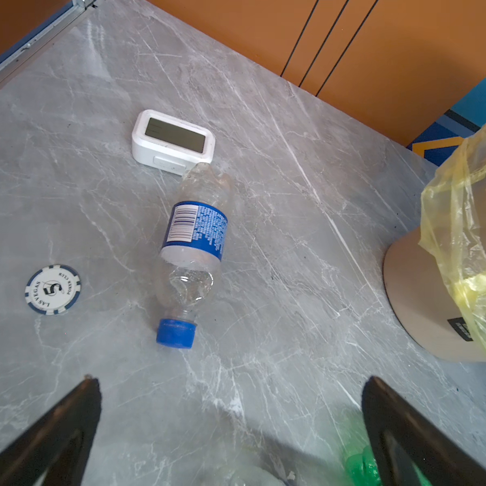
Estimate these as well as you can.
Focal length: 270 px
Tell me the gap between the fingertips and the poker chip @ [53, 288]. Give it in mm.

About 204 mm from the poker chip @ [53, 288].

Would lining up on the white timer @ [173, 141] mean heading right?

no

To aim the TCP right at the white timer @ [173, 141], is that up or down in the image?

Camera frame says up.

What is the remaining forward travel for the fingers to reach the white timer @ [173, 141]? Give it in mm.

Around 256 mm forward.

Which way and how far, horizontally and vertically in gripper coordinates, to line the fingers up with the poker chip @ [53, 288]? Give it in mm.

Go 150 mm left and 52 mm down.

